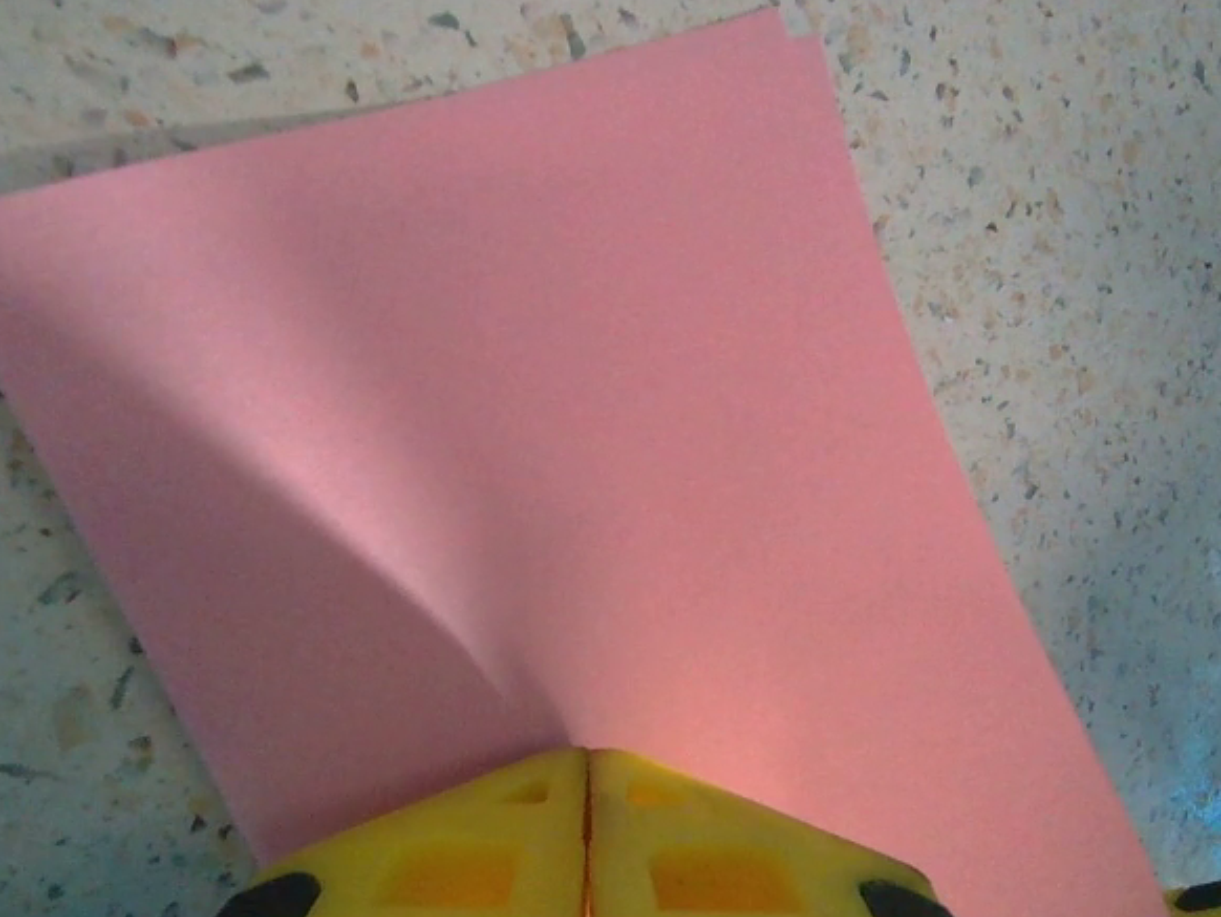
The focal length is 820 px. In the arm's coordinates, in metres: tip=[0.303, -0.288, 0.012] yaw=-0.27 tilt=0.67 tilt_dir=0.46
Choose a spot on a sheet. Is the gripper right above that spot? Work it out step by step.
Sheet: at (531, 414)
Where the gripper would land: (581, 790)
Error right in the image ≈ -0.007 m
Error up in the image ≈ 0.043 m
Image right, in the arm's axes = (cos(yaw), sin(yaw)) = (cos(-0.27), sin(-0.27)) = (0.964, -0.267)
Image up, in the arm's axes = (-sin(yaw), cos(yaw)) = (0.267, 0.964)
Move = error right · image right + error up · image up = -0.007 · (0.964, -0.267) + 0.043 · (0.267, 0.964) = (0.005, 0.043) m
Goal = tip + move = (0.303, -0.288) + (0.005, 0.043) = (0.308, -0.245) m
Distance to move = √(0.005² + 0.043²) = 0.043 m
Lined up (within 0.02 m)? 0.043 ≥ 0.02, so no
